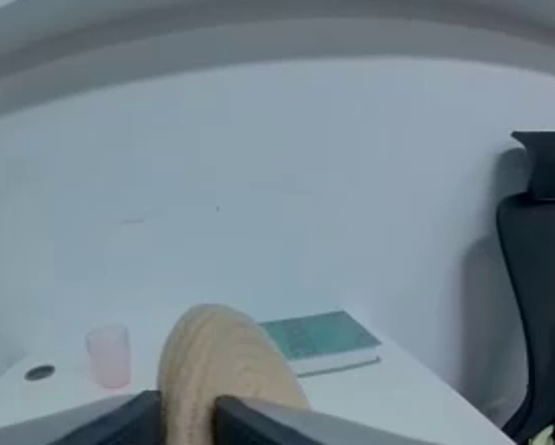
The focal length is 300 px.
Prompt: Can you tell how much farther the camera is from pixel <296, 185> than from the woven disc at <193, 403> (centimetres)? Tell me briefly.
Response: It's 54.5 centimetres deeper.

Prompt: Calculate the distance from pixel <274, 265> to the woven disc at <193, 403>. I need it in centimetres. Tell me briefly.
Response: Approximately 54.5 centimetres.

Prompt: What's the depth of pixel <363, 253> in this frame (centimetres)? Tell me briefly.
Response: Roughly 67.9 centimetres from the viewpoint.

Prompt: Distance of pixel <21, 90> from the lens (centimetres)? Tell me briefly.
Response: Around 50.1 centimetres.

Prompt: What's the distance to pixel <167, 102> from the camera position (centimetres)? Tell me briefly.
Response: That's 57.7 centimetres.

